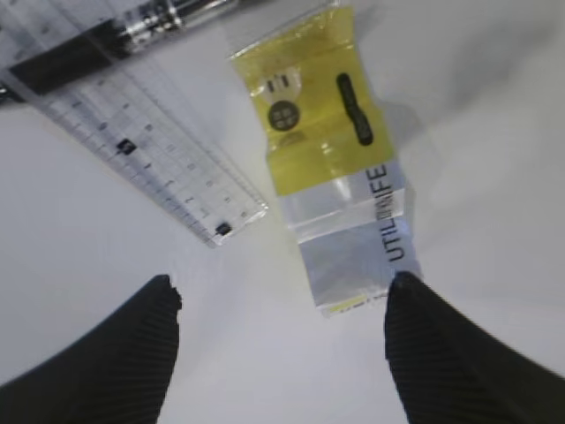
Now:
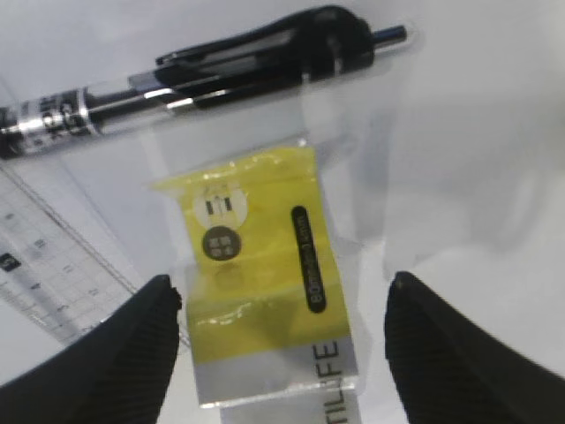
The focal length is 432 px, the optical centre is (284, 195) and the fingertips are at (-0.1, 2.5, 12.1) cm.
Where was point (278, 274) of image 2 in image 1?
[332, 126]
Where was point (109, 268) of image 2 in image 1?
[200, 144]
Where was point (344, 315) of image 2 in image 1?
[389, 144]
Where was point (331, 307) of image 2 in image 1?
[377, 140]
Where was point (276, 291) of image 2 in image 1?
[333, 136]
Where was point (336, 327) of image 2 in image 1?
[383, 154]
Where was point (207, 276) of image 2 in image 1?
[274, 141]
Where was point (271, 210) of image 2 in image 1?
[320, 81]
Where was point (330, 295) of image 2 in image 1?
[376, 131]
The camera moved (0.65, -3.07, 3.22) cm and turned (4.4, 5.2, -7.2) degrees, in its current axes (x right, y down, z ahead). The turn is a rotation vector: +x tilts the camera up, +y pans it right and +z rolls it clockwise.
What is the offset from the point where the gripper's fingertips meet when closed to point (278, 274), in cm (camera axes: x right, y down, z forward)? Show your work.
Match in image 1: (332, 126)
Lens distortion: small
Without the rotation = (332, 126) rotated by (-4.4, -5.2, 7.2) degrees = (298, 164)
Parallax in y = 164 - 274 = -110 px
Pixels from centre = 164 - 195 = -31 px
Depth = (focal length * move down - pixels from centre * move ahead) / parallax = (432 * (-3.07) - (-31) * 3.22) / (-110) = (-1326.24 - (-99.82)) / (-110) = -1226.42 / (-110) = 11.1 cm
Right of the camera = (x - centre x) * depth / focal length = (278 - 284) * 11.1 / 432 = -0.2 cm
Down from the camera = (y - centre y) * depth / focal length = (274 - 195) * 11.1 / 432 = 2.0 cm
From the fingertips = (right, down, depth) - fingertips = (-0.2, 2.0, 11.1) - (-0.1, 2.5, 12.1) = (-0.1, -0.5, -1.0) cm
Is that point where the fingertips would close? yes
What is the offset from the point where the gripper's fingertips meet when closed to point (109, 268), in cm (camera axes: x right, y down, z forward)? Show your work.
Match in image 1: (200, 144)
Lens distortion: small
Without the rotation = (200, 144) rotated by (-4.4, -5.2, 7.2) degrees = (164, 164)
Parallax in y = 164 - 268 = -104 px
Pixels from centre = 164 - 195 = -31 px
Depth = (focal length * move down - pixels from centre * move ahead) / parallax = (432 * (-3.07) - (-31) * 3.22) / (-104) = (-1326.24 - (-99.82)) / (-104) = -1226.42 / (-104) = 11.8 cm
Right of the camera = (x - centre x) * depth / focal length = (109 - 284) * 11.8 / 432 = -4.8 cm
Down from the camera = (y - centre y) * depth / focal length = (268 - 195) * 11.8 / 432 = 2.0 cm
From the fingertips = (right, down, depth) - fingertips = (-4.8, 2.0, 11.8) - (-0.1, 2.5, 12.1) = (-4.7, -0.5, -0.3) cm
Is that point where the fingertips would close? maybe
